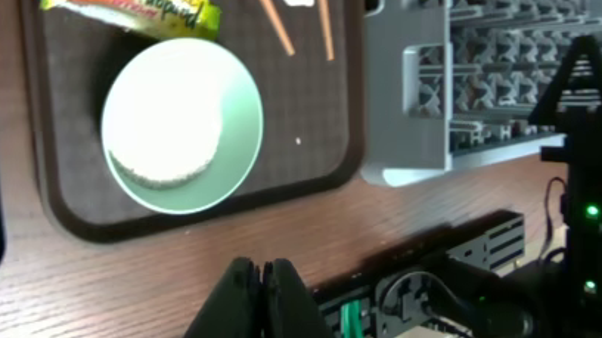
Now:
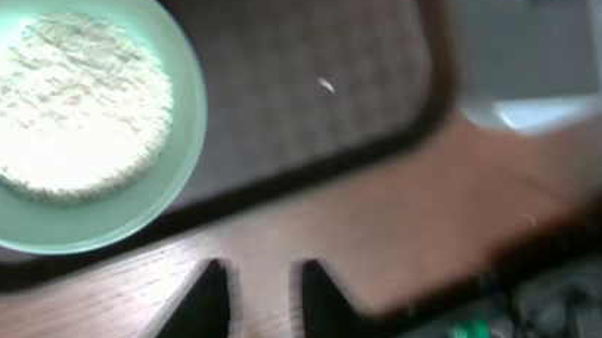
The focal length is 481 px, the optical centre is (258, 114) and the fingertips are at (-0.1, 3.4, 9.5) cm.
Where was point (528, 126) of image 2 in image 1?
[399, 184]
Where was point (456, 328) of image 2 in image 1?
[344, 303]
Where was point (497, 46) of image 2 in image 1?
[391, 136]
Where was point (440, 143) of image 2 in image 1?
[347, 189]
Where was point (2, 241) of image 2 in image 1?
[133, 202]
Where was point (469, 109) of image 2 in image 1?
[366, 170]
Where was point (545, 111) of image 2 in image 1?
[409, 176]
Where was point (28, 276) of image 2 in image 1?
[111, 236]
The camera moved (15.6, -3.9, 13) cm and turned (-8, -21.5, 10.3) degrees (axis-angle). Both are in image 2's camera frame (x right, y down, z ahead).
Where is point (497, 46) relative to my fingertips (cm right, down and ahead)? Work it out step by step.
In image 1: (391, 136)
Lens distortion: small
Corrected for the turn = (391, 136) rotated by (8, 21.5, -10.3) degrees = (617, 18)
Disparity in x = 617 − 497 = 120 px
Pixels from centre = 617 − 258 = 359 px
Depth = (focal length × move right − pixels from centre × move ahead) ÷ disparity = (481 × 15.6 − 359 × 13) ÷ 120 = (7503.6 − 4667) ÷ 120 = 2836.6 ÷ 120 = 23.6 cm
Right of the camera = (x − centre x) × depth ÷ focal length = (497 − 258) × 23.6 ÷ 481 = 11.7 cm
Down from the camera = (y − centre y) × depth ÷ focal length = (46 − 114) × 23.6 ÷ 481 = -3.3 cm
Offset = (right, down, depth) − fingertips = (11.7, -3.3, 23.6) − (-0.1, 3.4, 9.5) = (11.8, -6.7, 14.1) cm
Between the fingers? no
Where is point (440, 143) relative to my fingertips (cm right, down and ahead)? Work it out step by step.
In image 1: (347, 189)
Lens distortion: small
Corrected for the turn = (347, 189) rotated by (8, 21.5, -10.3) degrees = (564, 90)
Disparity in x = 564 − 440 = 124 px
Pixels from centre = 564 − 258 = 306 px
Depth = (focal length × move right − pixels from centre × move ahead) ÷ disparity = (481 × 15.6 − 306 × 13) ÷ 124 = (7503.6 − 3978) ÷ 124 = 3525.6 ÷ 124 = 28.4 cm
Right of the camera = (x − centre x) × depth ÷ focal length = (440 − 258) × 28.4 ÷ 481 = 10.7 cm
Down from the camera = (y − centre y) × depth ÷ focal length = (143 − 114) × 28.4 ÷ 481 = 1.7 cm
Offset = (right, down, depth) − fingertips = (10.7, 1.7, 28.4) − (-0.1, 3.4, 9.5) = (10.8, -1.7, 18.9) cm
Between the fingers? no
